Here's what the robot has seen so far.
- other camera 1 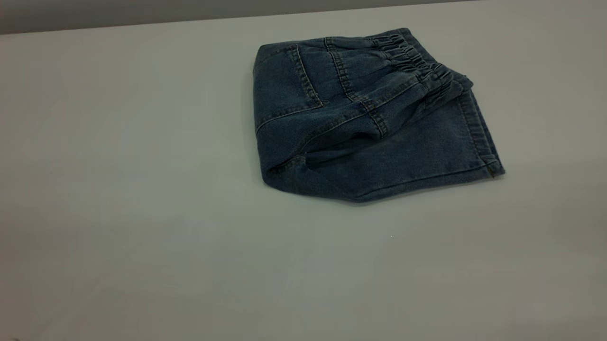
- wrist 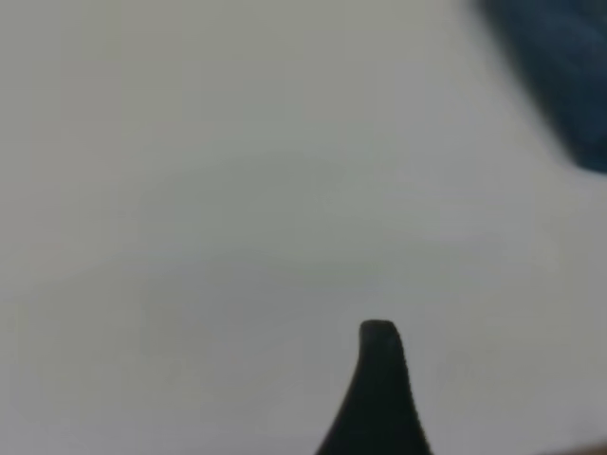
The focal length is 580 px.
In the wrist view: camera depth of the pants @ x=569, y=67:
50 centimetres
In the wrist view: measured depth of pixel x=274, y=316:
42 centimetres
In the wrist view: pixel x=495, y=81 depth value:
52 centimetres
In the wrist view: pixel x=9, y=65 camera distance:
52 centimetres
